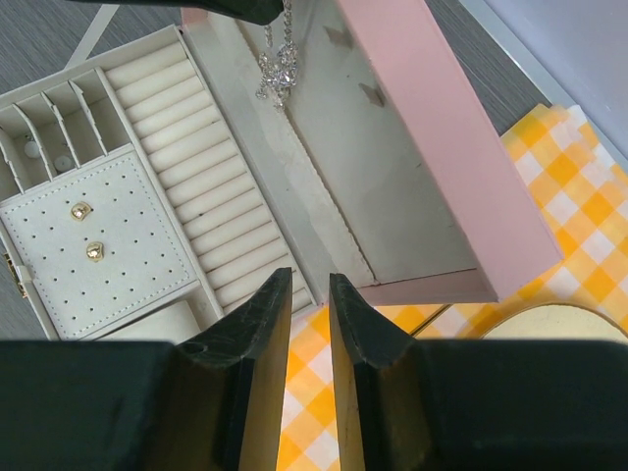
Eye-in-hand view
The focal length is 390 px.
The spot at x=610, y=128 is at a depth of 0.387 m.
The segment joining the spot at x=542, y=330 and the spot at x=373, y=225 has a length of 0.243 m.
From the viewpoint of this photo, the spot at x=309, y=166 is 0.225 m away.
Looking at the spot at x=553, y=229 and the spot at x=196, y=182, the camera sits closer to the spot at x=196, y=182.
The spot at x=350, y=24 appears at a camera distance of 0.108 m.
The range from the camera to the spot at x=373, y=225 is 0.194 m.
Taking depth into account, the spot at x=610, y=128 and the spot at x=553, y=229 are 0.131 m apart.
